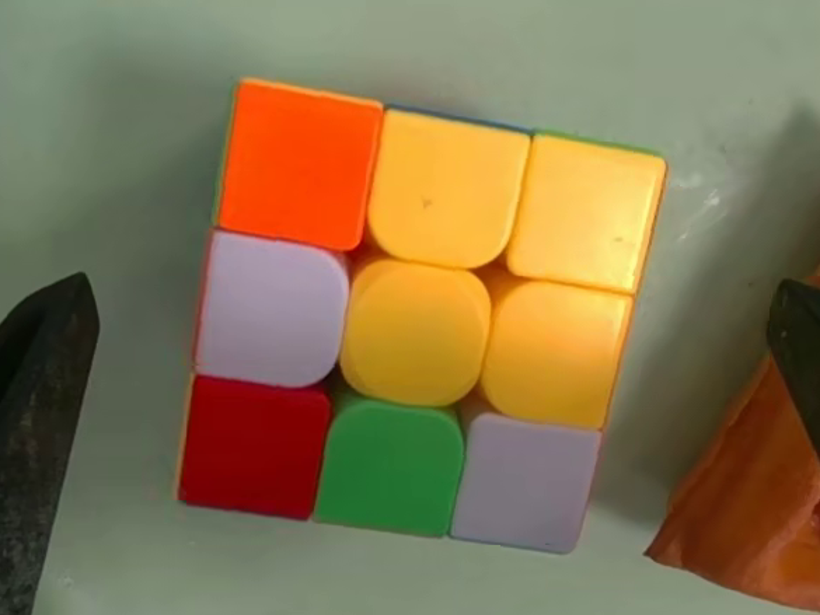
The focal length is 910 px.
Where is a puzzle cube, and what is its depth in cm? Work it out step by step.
Position in the image: (421, 317)
Opposite edges: (204, 288), (620, 361)
Span in the image = √((620 - 204)² + (361 - 288)²) = 422 px
Real span ≈ 5.5 cm
Depth = focal length × real span / span in the image = 910 × 5.5 / 422 = 11.9 cm
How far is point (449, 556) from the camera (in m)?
0.184
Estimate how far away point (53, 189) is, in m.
0.164
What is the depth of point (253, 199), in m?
0.111
